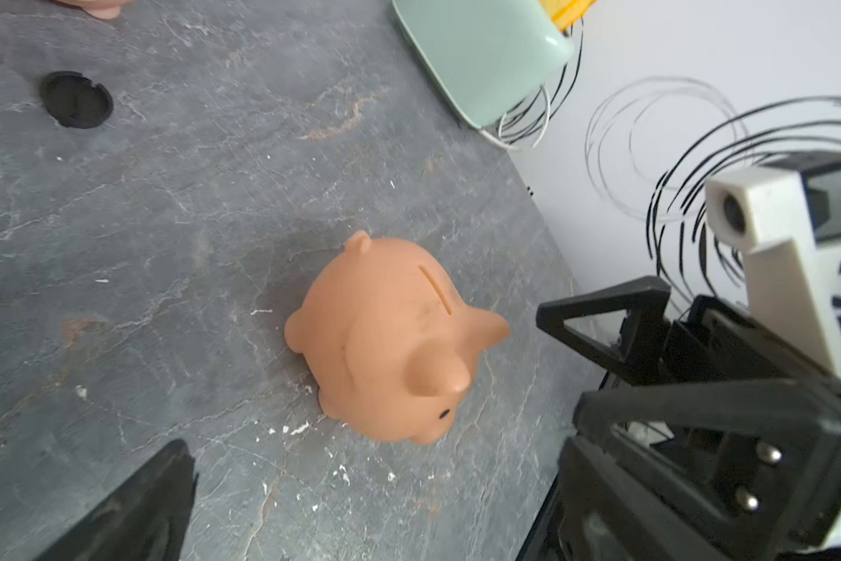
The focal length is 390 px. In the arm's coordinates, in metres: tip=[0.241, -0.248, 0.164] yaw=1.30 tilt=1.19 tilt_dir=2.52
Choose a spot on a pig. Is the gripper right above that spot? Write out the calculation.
Pig: pixel (388, 336)
Going straight down, the gripper lands at: (168, 478)
Error right in the image ≈ 0.070 m
Error up in the image ≈ 0.059 m
Image right, in the arm's axes = (cos(yaw), sin(yaw)) = (cos(1.30), sin(1.30)) = (0.267, 0.964)
Image up, in the arm's axes = (-sin(yaw), cos(yaw)) = (-0.964, 0.267)
Move = error right · image right + error up · image up = 0.070 · (0.267, 0.964) + 0.059 · (-0.964, 0.267) = (-0.038, 0.083) m
New position = tip + move = (0.241, -0.248) + (-0.038, 0.083) = (0.203, -0.165) m
Length of the move = √((-0.038)² + 0.083²) = 0.091 m
Lined up (within 0.02 m)? 0.091 ≥ 0.02, so no
